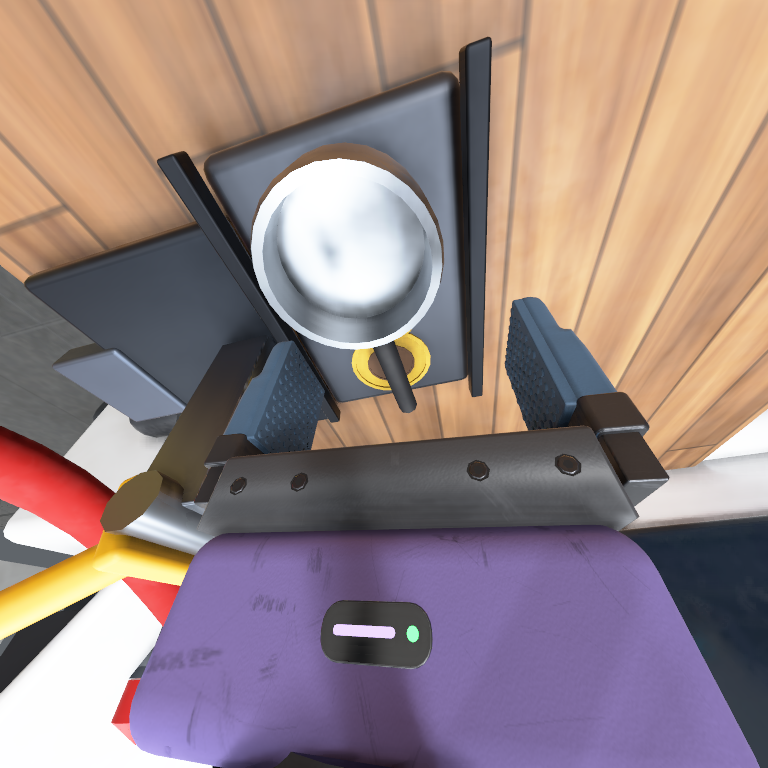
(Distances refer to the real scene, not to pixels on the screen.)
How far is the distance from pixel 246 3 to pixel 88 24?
84 mm

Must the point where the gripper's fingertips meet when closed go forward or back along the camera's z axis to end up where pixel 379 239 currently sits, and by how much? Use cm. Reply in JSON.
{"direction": "forward", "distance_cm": 4.1}

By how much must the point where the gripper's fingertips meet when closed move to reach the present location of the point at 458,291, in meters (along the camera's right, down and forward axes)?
(0.053, -0.062, 0.096)

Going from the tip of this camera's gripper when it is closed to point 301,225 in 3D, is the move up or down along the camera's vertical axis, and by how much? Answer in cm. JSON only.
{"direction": "up", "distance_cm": 8.1}

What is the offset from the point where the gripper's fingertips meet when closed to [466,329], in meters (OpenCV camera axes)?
(0.070, -0.037, 0.129)

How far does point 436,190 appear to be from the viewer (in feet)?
0.57

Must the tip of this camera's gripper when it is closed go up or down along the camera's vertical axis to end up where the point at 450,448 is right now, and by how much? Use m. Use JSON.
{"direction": "down", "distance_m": 0.030}

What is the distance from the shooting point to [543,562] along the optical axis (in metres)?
0.05

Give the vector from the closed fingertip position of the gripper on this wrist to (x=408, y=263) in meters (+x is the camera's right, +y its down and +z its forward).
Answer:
(0.008, -0.066, 0.052)

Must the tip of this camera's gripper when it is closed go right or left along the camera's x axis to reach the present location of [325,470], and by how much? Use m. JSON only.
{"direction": "left", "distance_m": 0.023}

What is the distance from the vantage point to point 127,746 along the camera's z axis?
2.466 feet

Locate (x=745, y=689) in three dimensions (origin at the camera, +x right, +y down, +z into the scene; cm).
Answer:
(47.9, 40.5, 36.0)

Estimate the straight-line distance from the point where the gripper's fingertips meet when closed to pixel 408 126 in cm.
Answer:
13.2

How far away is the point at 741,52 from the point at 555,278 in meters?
0.14

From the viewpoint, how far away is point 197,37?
0.481 ft

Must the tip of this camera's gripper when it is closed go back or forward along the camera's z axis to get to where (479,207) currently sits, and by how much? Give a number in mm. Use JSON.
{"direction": "forward", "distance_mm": 36}

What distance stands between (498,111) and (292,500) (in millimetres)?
245

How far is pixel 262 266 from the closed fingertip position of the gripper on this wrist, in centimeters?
9.3

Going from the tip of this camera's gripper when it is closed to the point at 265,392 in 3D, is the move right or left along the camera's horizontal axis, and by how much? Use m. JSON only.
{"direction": "left", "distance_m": 0.055}

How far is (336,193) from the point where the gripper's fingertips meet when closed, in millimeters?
101
